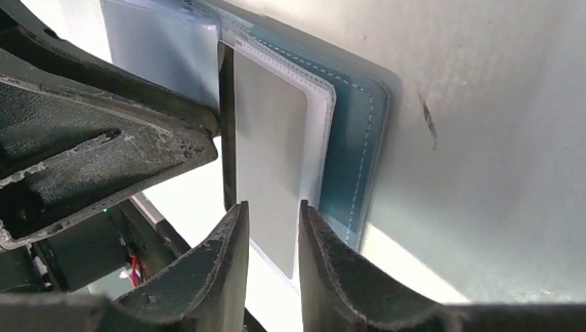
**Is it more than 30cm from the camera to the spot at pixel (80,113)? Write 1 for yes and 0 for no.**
0

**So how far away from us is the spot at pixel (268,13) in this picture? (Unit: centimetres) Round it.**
It's about 15cm away.

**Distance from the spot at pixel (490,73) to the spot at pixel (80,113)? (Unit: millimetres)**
Around 132mm.

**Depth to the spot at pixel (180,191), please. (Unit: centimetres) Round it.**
27cm, roughly.

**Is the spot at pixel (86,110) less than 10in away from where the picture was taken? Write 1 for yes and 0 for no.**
1

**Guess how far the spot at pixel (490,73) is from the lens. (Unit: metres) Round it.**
0.10m from the camera.

